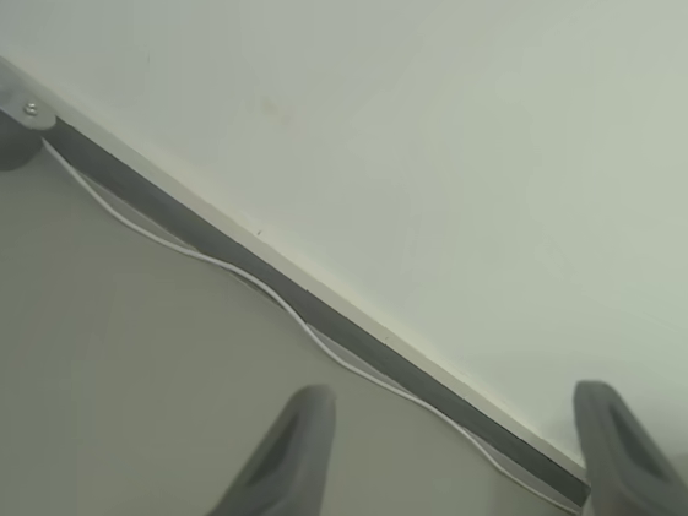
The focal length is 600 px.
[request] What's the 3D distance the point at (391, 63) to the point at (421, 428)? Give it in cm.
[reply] Approximately 44.6 centimetres.
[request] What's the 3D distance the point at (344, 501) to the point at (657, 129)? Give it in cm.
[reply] Approximately 48.5 centimetres.
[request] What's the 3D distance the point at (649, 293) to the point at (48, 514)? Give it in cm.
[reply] Approximately 59.6 centimetres.
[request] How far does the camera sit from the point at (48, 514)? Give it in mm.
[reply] Around 489 millimetres.
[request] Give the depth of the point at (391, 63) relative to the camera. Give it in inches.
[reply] Roughly 22.3 inches from the viewpoint.
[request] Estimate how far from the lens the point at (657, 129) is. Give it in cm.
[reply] 51.9 centimetres or so.
